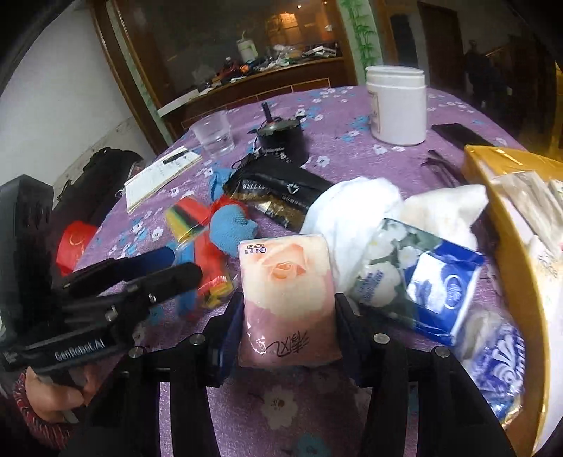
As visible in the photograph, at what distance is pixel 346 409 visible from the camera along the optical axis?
0.085m

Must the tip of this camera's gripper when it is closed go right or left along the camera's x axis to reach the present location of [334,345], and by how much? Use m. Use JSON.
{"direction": "right", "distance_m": 0.022}

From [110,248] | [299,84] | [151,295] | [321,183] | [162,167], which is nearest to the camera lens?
[151,295]

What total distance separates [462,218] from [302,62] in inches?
45.25

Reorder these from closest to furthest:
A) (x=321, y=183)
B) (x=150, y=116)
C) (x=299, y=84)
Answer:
(x=321, y=183), (x=299, y=84), (x=150, y=116)

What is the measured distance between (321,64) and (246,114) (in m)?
0.691

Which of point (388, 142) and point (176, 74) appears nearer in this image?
point (388, 142)

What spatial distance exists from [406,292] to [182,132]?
1.515 meters

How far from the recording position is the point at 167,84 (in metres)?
1.039

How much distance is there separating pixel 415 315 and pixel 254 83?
122.1 centimetres

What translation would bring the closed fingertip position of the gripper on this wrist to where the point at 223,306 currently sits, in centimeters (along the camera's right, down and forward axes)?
(-4.6, 1.1, 1.9)

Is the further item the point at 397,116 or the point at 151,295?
the point at 397,116

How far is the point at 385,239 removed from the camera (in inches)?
4.39

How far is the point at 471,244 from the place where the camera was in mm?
104

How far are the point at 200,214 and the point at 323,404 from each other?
187 millimetres

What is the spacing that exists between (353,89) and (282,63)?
678mm

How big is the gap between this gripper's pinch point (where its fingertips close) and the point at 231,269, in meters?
0.056

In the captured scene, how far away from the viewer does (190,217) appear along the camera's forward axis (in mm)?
198

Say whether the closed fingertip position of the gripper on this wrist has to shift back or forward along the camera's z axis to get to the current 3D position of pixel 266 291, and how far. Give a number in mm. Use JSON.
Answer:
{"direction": "back", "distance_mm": 31}

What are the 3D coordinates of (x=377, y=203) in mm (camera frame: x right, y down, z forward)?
(59, -24, 130)

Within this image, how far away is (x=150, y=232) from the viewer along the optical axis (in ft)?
0.829

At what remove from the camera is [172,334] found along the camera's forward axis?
0.142 meters

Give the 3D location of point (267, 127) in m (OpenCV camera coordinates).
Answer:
(-0.022, -0.135, 0.235)

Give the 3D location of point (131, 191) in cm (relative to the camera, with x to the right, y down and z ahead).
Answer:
(-34.3, -10.8, 38.2)

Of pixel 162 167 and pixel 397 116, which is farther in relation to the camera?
pixel 162 167

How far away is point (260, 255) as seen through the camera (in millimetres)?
106

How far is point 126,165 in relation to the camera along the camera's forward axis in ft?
3.298
